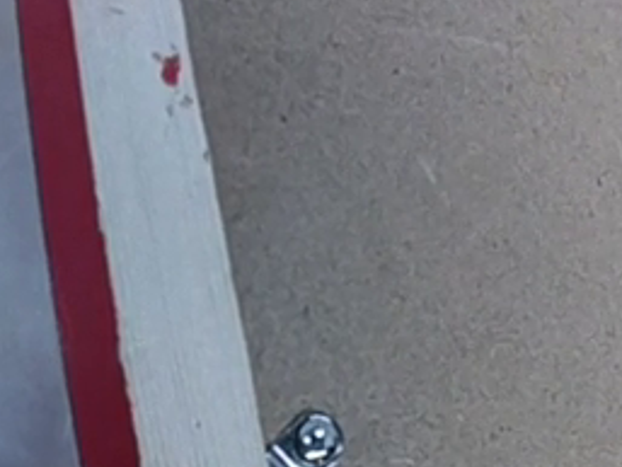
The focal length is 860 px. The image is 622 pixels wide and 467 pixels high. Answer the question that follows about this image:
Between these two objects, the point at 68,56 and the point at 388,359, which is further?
the point at 388,359

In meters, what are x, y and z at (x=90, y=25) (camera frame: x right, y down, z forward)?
(-0.027, -0.026, 0.102)

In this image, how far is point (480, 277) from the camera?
14.0 centimetres

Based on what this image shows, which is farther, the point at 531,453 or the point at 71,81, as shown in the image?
the point at 531,453

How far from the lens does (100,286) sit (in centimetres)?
9.6

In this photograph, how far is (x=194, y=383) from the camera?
97mm

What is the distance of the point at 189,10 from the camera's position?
12.5 centimetres

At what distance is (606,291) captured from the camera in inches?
6.16

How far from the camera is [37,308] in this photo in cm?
10.4

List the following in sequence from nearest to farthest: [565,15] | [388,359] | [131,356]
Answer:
[131,356] → [388,359] → [565,15]

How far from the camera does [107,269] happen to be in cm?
9.5

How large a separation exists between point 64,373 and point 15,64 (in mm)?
43

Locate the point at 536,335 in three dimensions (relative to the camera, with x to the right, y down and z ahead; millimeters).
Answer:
(39, 17, 143)

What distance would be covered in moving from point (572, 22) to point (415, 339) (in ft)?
0.286

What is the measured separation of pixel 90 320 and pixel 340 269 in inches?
1.62

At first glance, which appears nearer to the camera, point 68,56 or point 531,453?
point 68,56

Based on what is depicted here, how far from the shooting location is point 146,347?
0.094 metres

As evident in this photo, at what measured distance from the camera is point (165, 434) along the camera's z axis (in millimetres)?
92

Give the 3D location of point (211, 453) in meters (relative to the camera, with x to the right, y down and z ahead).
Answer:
(-0.011, 0.025, 0.095)

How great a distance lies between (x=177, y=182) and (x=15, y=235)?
2.2 centimetres

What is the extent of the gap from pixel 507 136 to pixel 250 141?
54 mm

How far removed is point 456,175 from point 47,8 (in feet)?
0.239

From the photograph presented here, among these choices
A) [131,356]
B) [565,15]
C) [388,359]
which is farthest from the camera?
[565,15]
